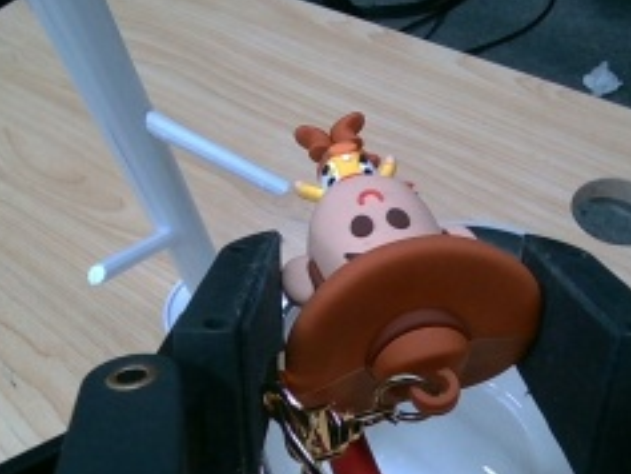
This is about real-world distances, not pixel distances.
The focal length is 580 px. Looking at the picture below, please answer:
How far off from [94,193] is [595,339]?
361 millimetres

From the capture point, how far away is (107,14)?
17.5 centimetres

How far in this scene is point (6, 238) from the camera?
1.221 ft

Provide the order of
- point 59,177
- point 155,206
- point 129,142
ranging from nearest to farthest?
point 129,142, point 155,206, point 59,177

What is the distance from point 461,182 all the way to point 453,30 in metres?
1.269

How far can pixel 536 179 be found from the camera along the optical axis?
0.337 meters

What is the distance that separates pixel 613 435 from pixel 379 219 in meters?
0.047

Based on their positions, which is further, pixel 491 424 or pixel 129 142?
pixel 491 424

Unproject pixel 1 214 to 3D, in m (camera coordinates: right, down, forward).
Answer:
(-0.201, -0.014, 0.385)

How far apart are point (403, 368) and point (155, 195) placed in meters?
0.161

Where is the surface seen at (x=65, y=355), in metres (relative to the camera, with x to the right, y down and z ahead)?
(-0.132, 0.063, 0.312)

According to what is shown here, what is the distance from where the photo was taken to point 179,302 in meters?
0.304

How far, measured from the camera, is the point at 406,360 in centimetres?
8.2

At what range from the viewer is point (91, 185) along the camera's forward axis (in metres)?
0.390

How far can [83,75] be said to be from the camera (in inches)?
7.15

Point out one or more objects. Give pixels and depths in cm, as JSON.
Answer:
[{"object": "white bowl", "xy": [533, 472], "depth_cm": 22.1}, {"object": "brown cartoon-figure keychain", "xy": [390, 288], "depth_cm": 8.2}]

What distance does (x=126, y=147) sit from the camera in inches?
8.05

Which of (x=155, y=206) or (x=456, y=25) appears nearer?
(x=155, y=206)
